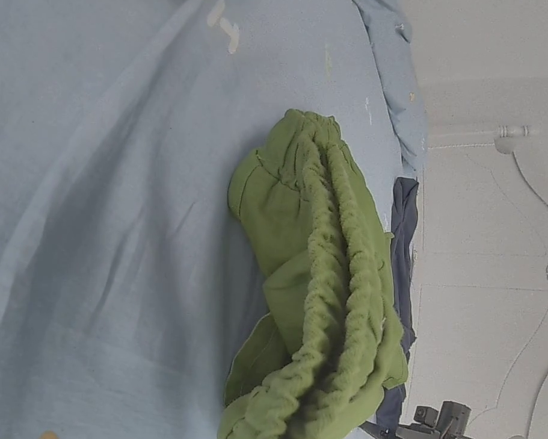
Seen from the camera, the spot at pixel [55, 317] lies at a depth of 0.086 meters.
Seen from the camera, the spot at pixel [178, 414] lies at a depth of 0.127 meters.
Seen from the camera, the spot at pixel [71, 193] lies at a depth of 0.098 meters.
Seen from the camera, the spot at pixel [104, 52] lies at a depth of 0.112 meters.
